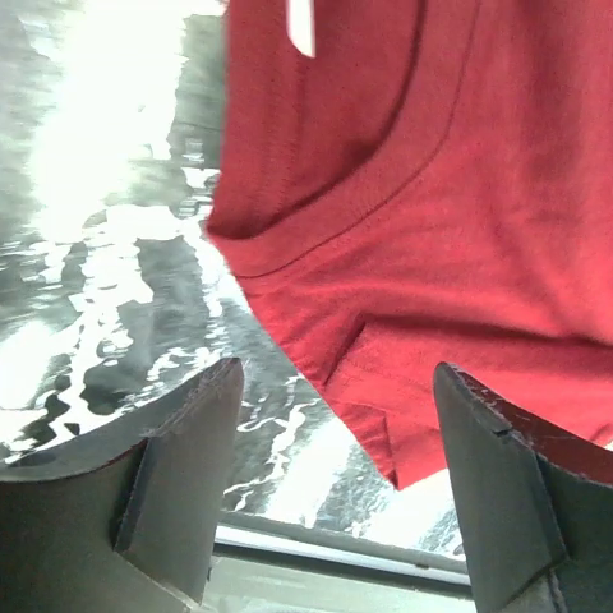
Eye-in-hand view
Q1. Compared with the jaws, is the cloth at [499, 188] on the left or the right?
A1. right

